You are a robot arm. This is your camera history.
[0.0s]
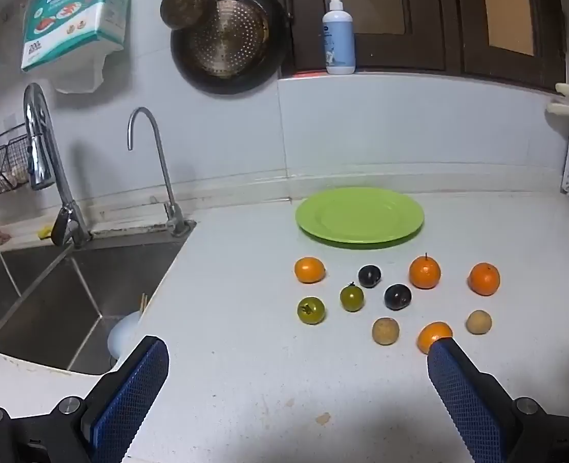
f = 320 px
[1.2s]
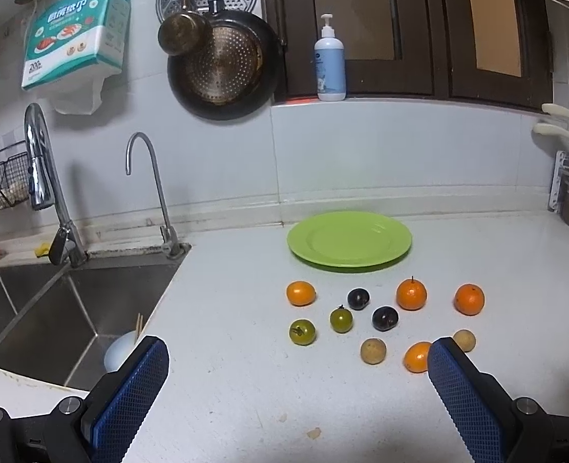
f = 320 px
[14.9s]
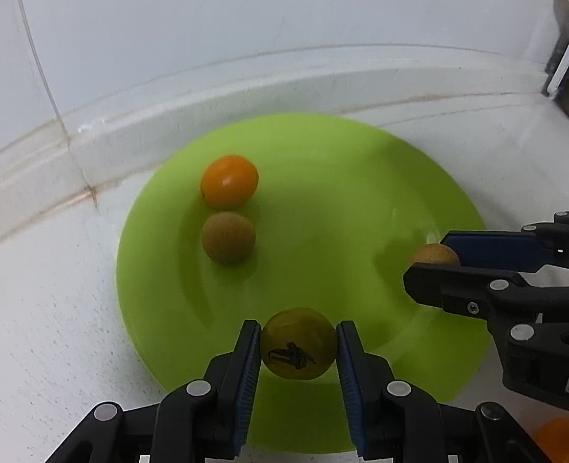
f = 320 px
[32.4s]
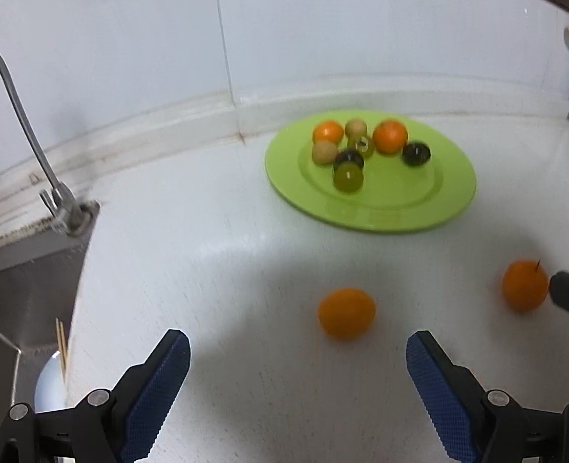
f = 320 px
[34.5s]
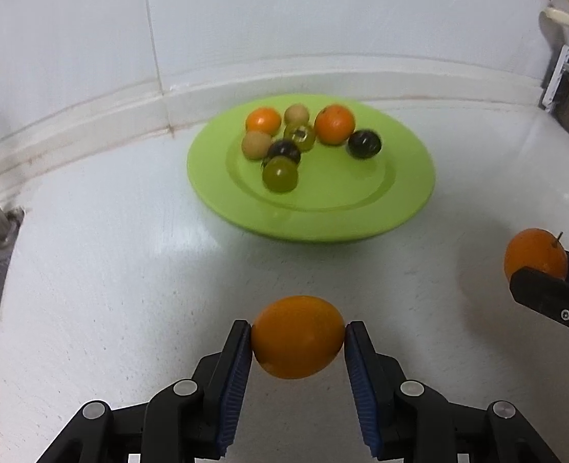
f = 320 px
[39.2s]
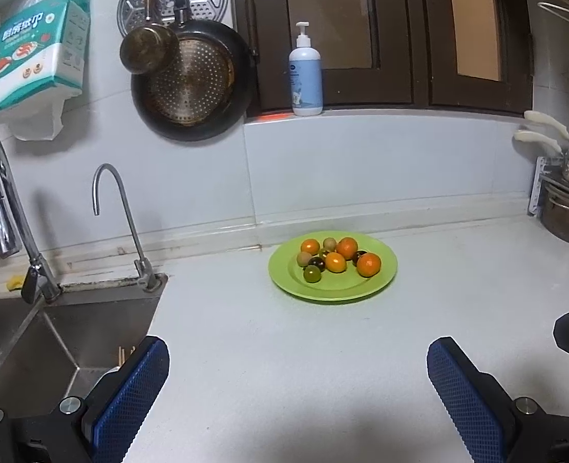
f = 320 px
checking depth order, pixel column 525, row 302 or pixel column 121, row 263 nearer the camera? pixel column 525, row 302
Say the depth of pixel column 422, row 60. 57.6 centimetres
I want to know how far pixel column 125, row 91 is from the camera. 50.1 centimetres
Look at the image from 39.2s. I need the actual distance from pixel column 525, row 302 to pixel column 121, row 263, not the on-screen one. 78.9 centimetres
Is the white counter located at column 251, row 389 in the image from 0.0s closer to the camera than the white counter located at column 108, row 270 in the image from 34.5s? no
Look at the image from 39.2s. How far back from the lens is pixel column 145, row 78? 45.9 centimetres
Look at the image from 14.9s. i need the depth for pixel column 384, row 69 25.3 centimetres
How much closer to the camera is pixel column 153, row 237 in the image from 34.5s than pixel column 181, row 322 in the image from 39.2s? 22.4 centimetres
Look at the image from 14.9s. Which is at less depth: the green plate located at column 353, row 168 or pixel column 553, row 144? the green plate located at column 353, row 168
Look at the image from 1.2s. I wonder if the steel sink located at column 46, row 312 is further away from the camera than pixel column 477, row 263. yes
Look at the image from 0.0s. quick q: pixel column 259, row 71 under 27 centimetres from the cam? no
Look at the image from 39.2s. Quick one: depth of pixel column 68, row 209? 58.7 centimetres
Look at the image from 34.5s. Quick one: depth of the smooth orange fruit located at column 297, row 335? 10.3 centimetres
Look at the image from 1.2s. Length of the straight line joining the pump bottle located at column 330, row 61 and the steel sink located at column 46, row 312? 79.3 centimetres
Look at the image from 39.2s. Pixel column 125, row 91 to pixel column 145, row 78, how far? 7.4 centimetres
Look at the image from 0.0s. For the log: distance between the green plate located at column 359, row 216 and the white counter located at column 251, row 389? 36.9 centimetres
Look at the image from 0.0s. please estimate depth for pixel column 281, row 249 48.1 centimetres
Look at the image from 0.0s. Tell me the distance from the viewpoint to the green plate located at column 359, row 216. 54.3 centimetres
